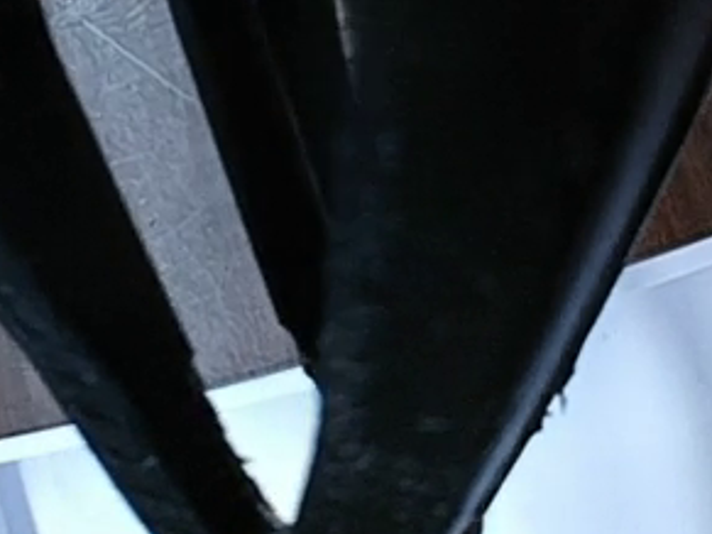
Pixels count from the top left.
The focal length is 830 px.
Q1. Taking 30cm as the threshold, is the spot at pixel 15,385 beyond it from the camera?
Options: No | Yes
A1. No

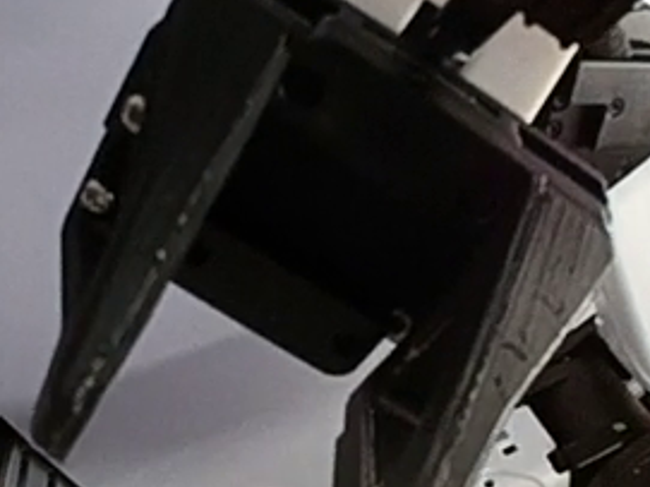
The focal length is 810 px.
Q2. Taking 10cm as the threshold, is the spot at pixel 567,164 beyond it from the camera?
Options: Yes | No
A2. Yes

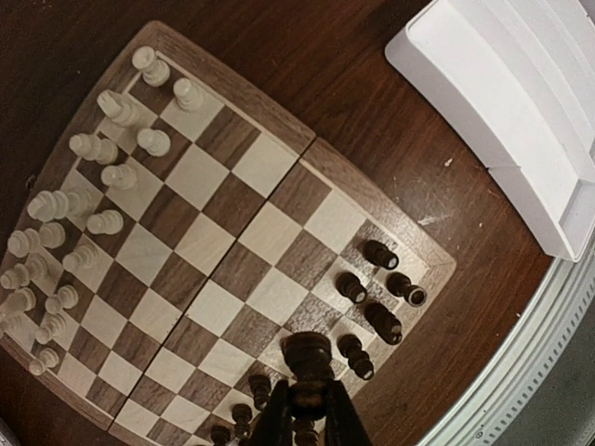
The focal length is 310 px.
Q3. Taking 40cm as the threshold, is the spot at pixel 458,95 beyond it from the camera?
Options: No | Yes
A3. No

